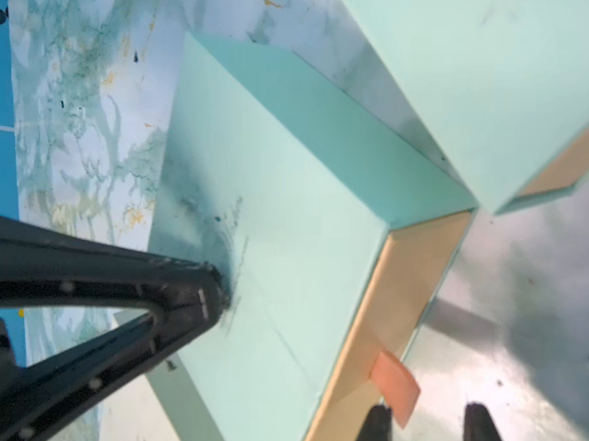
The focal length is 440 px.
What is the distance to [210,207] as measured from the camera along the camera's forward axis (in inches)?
5.31

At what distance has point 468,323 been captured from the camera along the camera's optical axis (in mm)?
107

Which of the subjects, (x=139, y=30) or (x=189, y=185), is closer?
(x=189, y=185)

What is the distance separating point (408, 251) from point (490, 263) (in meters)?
0.03

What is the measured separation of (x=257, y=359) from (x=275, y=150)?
2.04 inches

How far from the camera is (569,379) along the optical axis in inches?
3.45

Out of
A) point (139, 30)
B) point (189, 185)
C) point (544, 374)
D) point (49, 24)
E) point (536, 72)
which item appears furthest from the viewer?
point (49, 24)

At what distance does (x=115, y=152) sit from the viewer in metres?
0.30

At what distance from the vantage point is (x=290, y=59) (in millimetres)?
145

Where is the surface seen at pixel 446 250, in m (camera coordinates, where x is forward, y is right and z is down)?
(0.104, 0.038, 0.007)

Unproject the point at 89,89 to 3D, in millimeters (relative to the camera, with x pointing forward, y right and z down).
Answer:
(330, -128, -83)

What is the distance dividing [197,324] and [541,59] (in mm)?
110

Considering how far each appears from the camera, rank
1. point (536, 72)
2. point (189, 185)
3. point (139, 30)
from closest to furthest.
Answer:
point (536, 72) < point (189, 185) < point (139, 30)

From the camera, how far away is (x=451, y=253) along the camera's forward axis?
0.11 meters

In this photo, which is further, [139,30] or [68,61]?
[68,61]

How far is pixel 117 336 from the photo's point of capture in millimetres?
139

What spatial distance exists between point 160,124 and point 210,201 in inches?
4.92

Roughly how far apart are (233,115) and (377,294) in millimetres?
59

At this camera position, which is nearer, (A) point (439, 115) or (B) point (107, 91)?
(A) point (439, 115)

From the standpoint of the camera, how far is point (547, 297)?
90 millimetres

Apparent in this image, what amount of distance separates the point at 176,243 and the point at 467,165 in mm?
110

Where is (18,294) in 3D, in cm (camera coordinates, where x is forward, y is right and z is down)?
(12.2, -6.0, 1.5)

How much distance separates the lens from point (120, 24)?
279 mm
